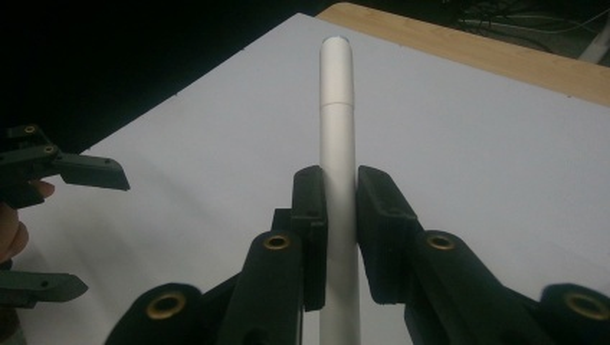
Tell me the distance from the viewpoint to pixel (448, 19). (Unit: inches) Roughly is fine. 61
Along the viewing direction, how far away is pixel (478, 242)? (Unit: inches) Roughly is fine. 10
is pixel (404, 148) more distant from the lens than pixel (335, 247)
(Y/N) Y.
